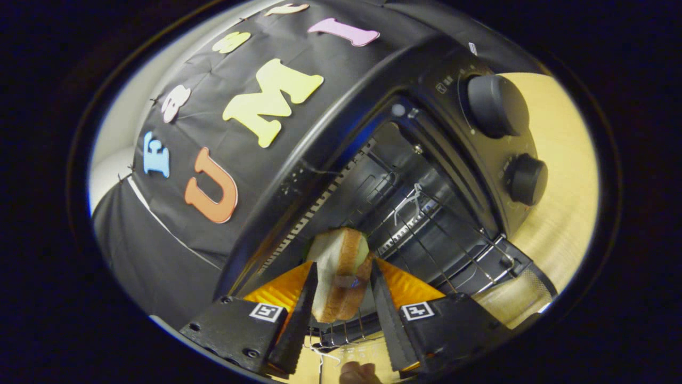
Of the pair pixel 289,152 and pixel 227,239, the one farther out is pixel 227,239.
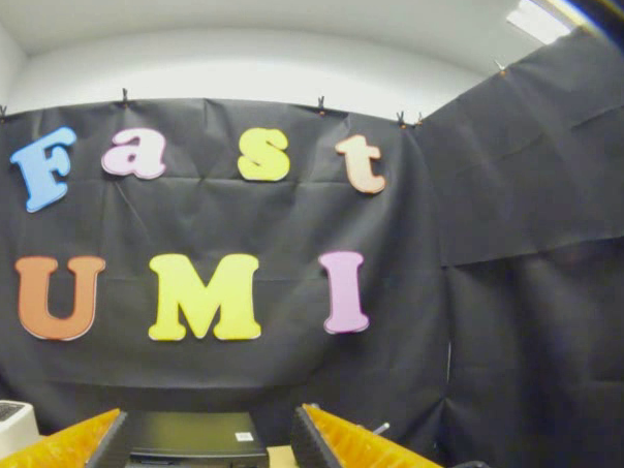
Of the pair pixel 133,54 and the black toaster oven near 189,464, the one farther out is pixel 133,54.
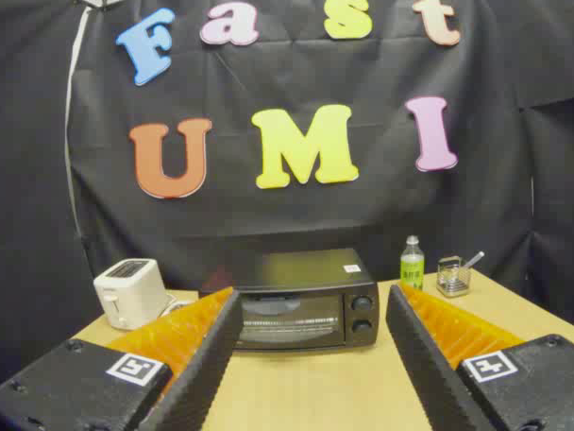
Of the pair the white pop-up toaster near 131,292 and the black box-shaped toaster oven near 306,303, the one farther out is the white pop-up toaster.
